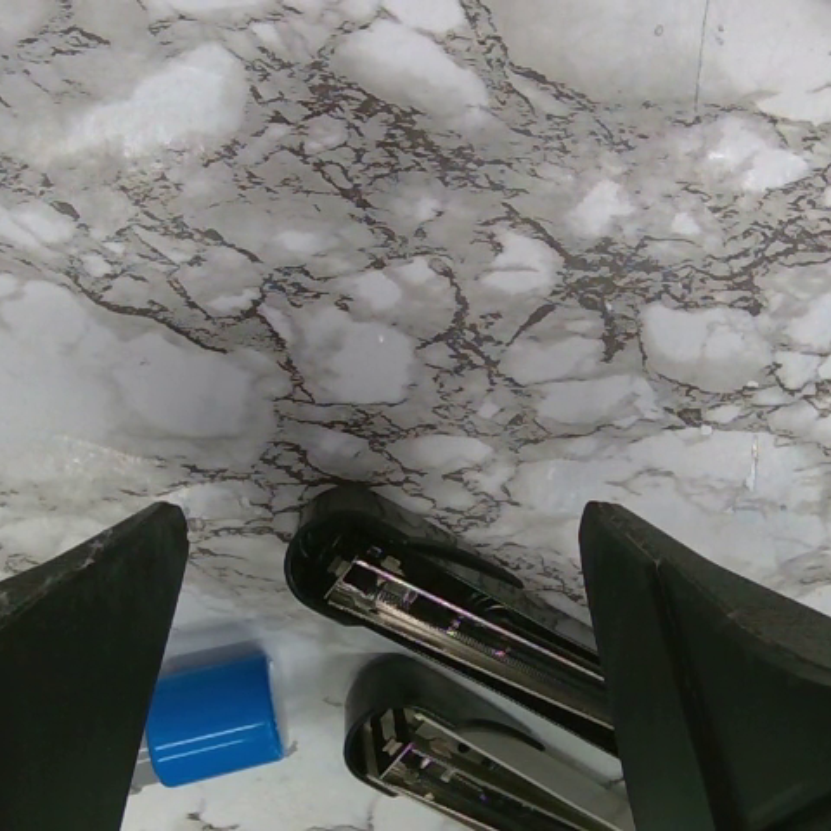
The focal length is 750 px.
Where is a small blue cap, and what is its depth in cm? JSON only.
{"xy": [213, 722], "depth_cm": 18.5}
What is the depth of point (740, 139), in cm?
18.5
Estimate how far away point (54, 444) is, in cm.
18.0
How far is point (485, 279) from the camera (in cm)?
18.6
